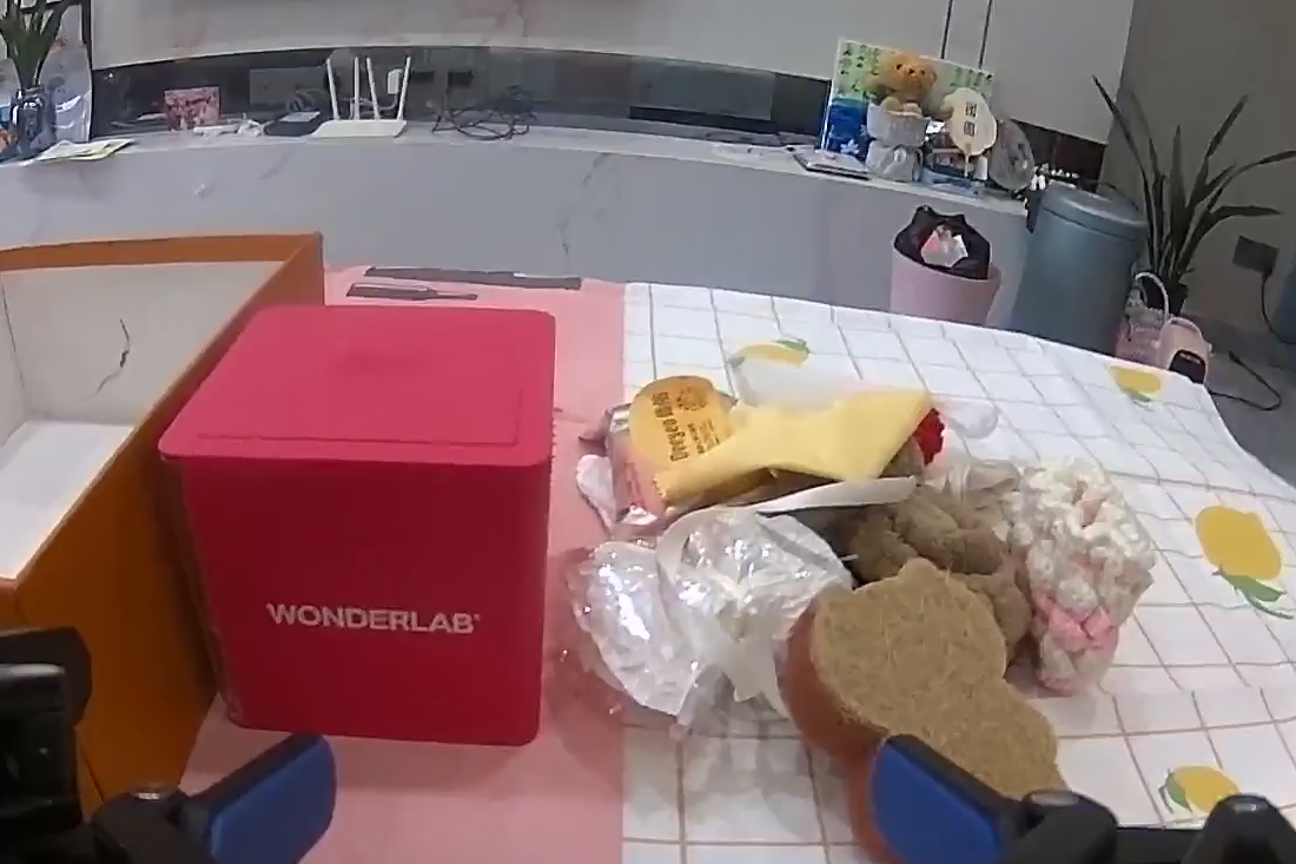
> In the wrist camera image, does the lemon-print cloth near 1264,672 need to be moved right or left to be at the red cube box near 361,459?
left
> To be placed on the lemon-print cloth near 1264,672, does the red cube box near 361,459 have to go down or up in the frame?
down
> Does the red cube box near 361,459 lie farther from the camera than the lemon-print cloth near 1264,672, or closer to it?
closer
